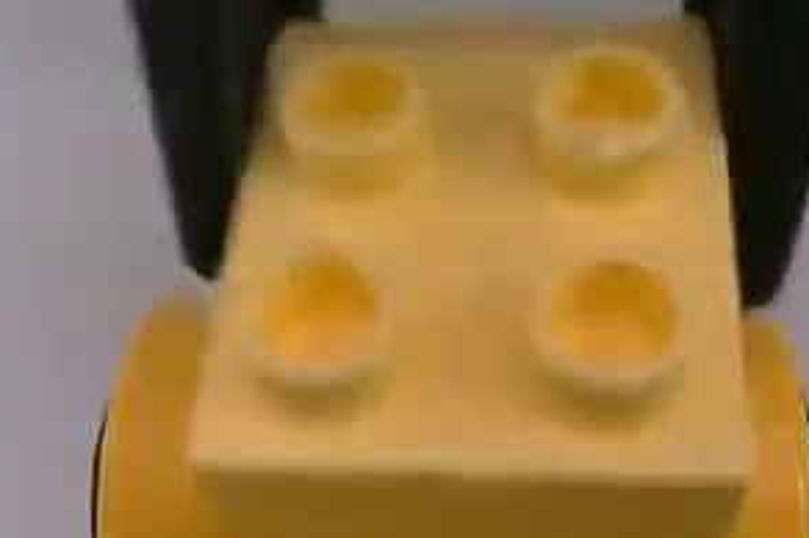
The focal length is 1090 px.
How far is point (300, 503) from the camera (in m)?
0.069
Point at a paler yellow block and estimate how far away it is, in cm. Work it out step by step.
Pixel: (472, 284)
Endpoints: (209, 305), (738, 305)
Size in the image = 738 - 209 = 529 px
Actual size ≈ 3.4 cm
Distance = focal length × actual size / size in the image = 1090 × 3.4 / 529 = 7.0 cm
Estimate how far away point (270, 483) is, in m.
0.067
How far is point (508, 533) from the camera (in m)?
0.071
